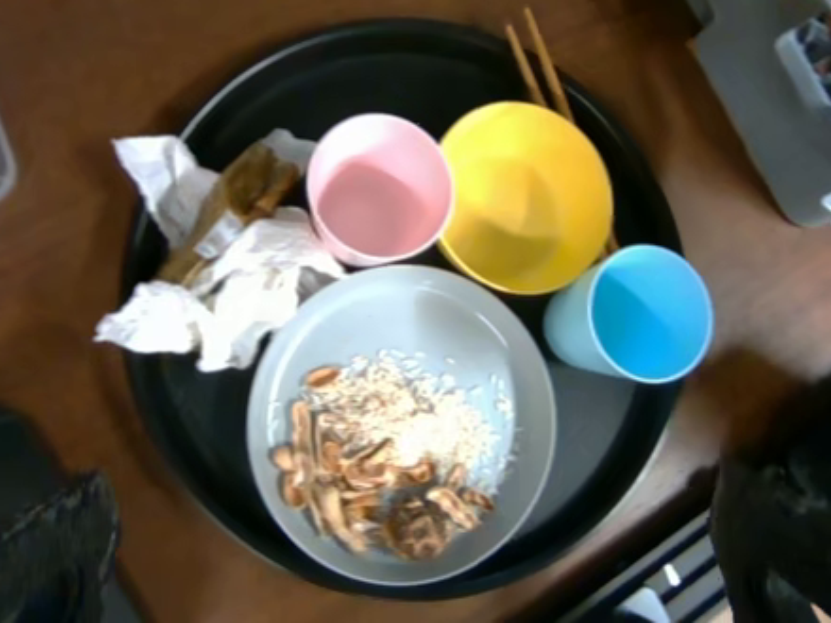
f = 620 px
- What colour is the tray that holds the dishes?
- The tray is black.
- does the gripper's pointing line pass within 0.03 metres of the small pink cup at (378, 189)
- No.
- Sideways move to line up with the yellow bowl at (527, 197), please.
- Right 0.075 metres.
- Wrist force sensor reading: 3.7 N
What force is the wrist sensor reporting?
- 3.7 N
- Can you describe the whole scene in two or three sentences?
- A round black tray sits on a brown wooden surface, holding a pale plate of rice and brown pieces of food. Also on the tray are a pink cup, a yellow bowl, a blue cup, crumpled white paper and a pair of chopsticks. Dark and grey objects are partly visible around the edges of the view.
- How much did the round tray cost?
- Can't tell from the photo.
